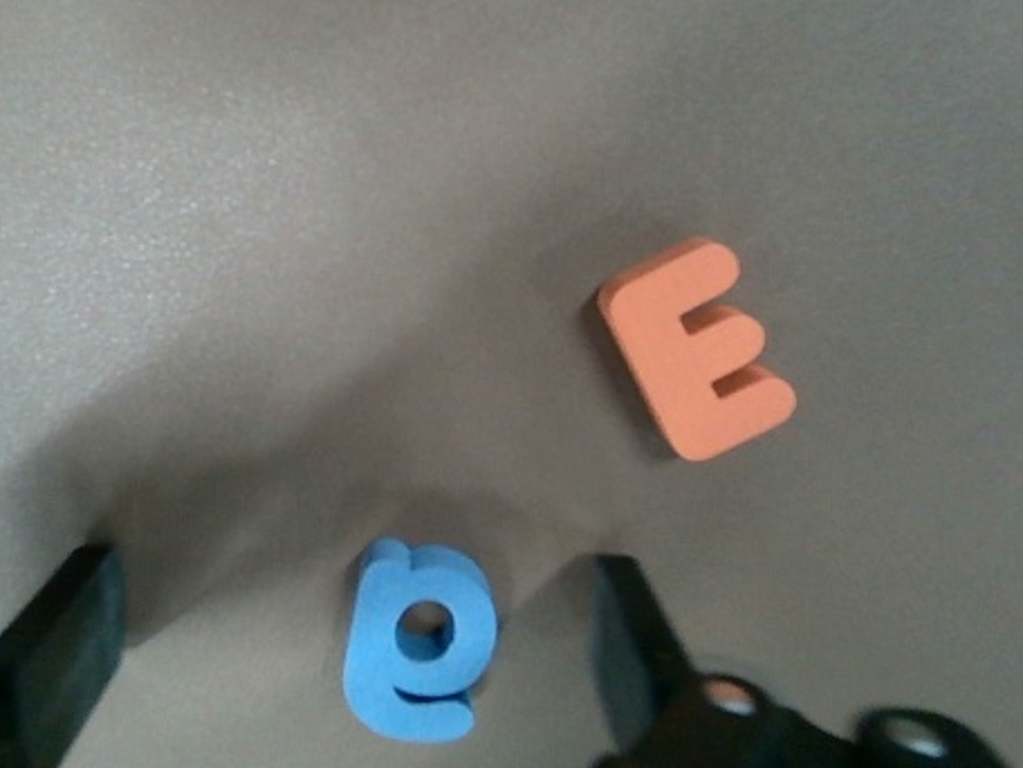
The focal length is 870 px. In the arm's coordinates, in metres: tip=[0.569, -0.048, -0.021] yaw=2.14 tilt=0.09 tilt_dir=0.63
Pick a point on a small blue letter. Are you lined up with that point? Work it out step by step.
Small blue letter: at (416, 638)
Going straight down, the gripper lands at: (356, 601)
Offset right in the image ≈ 0.011 m
Offset up in the image ≈ 0.002 m
Image right, in the arm's axes = (cos(yaw), sin(yaw)) = (cos(2.14), sin(2.14)) = (-0.539, 0.842)
Image up, in the arm's axes = (-sin(yaw), cos(yaw)) = (-0.842, -0.539)
Move = offset right × image right + offset up × image up = 0.011 × (-0.539, 0.842) + 0.002 × (-0.842, -0.539) = (-0.008, 0.008) m
Goal = tip + move = (0.569, -0.048) + (-0.008, 0.008) = (0.561, -0.040) m
Distance to move = √((-0.008)² + 0.008²) = 0.011 m
Lined up (within 0.02 m)? 0.011 < 0.02, so yes
